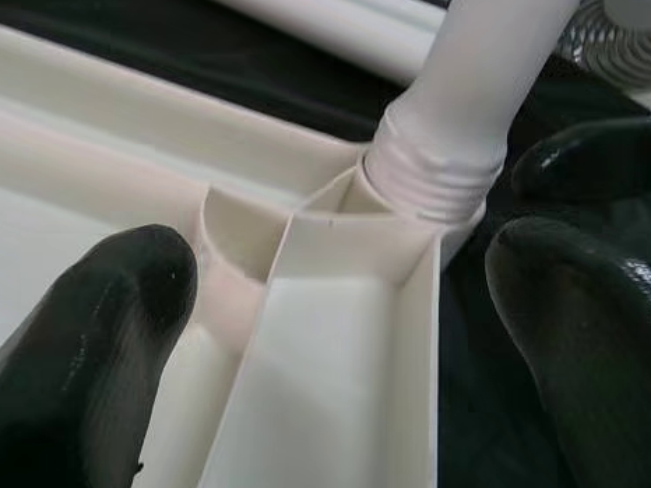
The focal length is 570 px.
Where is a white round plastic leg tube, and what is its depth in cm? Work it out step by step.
Pixel: (433, 162)
Opposite edges: (450, 7), (546, 55)
Size in pixels = sqrt((546 - 450)**2 + (55 - 7)**2) = 107 px
Actual size ~ 3.4 cm
Distance = focal length * actual size / size in pixels = 570 * 3.4 / 107 = 18.1 cm
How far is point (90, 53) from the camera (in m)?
0.284
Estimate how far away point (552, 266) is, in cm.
8.3
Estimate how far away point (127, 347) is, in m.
0.070
